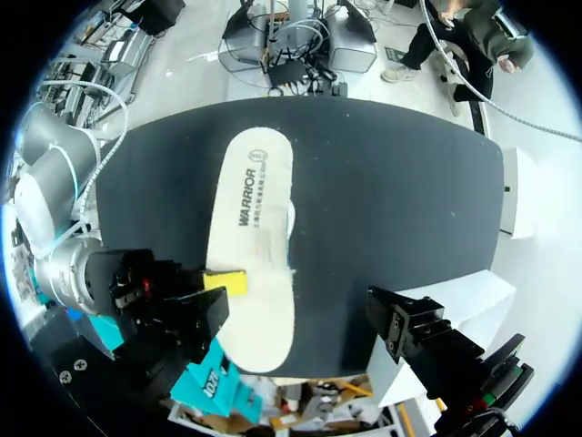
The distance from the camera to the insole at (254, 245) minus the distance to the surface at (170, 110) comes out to -0.750 m.
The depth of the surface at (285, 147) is 0.170 m.
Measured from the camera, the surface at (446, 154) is 0.296 m away.
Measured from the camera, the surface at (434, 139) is 0.291 m away.
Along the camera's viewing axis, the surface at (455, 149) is 0.292 m out.
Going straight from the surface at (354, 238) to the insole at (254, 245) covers 0.219 m.
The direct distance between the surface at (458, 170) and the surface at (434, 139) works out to 0.095 m.
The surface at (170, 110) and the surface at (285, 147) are 1.349 m apart.
